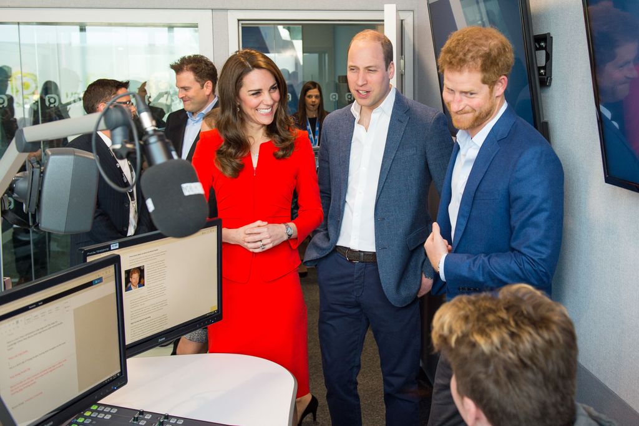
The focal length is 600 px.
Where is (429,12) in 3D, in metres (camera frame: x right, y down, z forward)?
(0.58, -1.06, 3.19)

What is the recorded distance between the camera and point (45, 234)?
14.1ft

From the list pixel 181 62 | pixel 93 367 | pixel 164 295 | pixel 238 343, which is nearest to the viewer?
pixel 93 367

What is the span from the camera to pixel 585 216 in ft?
6.28

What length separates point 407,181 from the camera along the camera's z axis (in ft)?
7.62

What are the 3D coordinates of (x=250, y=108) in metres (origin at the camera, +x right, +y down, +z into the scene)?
(-0.26, -0.40, 2.27)

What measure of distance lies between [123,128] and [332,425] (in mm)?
1963

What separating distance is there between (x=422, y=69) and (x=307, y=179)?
2.19 meters

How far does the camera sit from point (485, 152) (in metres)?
1.82

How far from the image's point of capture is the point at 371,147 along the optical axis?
2.40m

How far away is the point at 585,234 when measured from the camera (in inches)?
75.6

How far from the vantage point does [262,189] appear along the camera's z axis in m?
2.27

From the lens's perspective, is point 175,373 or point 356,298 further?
point 356,298

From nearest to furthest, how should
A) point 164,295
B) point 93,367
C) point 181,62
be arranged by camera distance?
point 93,367 → point 164,295 → point 181,62

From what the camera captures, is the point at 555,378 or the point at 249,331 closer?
the point at 555,378

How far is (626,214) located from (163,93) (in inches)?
135

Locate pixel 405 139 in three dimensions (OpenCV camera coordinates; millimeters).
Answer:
(332, -285, 2330)

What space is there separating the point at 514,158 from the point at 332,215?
89 cm

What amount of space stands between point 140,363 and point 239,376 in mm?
331

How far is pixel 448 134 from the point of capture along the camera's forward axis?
2.37 m

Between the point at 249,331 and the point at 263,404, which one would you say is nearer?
the point at 263,404

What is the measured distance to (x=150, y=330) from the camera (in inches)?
66.9

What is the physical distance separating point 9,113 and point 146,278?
3.17m
